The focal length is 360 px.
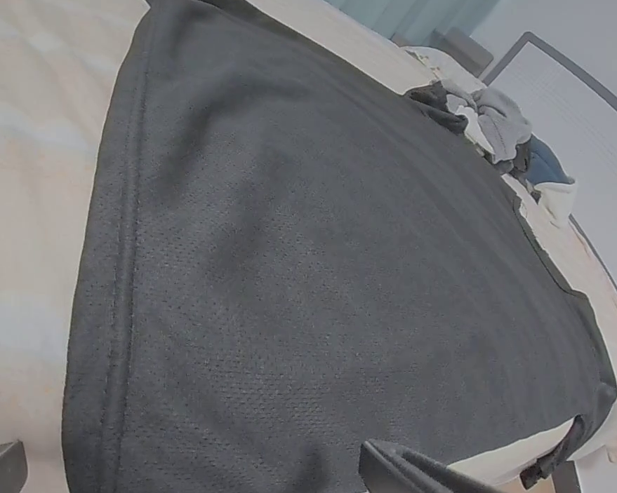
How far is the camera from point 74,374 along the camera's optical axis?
0.245 feet

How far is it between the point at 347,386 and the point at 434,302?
8.5cm

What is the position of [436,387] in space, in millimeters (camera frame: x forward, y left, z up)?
(161, -60, -61)

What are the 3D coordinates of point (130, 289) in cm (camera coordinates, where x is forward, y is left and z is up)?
(9.3, 4.9, -1.2)

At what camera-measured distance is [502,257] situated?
0.342 m

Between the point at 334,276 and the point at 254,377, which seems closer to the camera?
the point at 254,377

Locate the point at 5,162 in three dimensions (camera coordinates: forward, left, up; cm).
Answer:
(9.0, 9.5, 3.0)

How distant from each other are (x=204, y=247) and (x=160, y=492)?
7.7 cm

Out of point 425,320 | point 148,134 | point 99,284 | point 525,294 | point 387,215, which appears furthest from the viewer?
point 525,294

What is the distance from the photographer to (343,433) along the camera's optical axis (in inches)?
4.73

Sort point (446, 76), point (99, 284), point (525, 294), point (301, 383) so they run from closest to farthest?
point (99, 284), point (301, 383), point (525, 294), point (446, 76)

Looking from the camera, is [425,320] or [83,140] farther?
[425,320]

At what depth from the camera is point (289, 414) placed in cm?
10.8

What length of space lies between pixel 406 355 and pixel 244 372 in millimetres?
79

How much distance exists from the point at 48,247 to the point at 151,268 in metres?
0.031

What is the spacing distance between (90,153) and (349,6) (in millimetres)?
1878

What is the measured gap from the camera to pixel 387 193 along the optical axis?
24.0 centimetres

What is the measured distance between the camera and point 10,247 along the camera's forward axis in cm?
7.8

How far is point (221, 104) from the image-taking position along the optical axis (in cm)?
18.5

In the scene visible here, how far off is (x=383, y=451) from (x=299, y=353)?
42 mm

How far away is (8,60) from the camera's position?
0.118 metres

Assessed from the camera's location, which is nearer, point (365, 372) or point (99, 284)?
point (99, 284)

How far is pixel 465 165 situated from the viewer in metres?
0.508
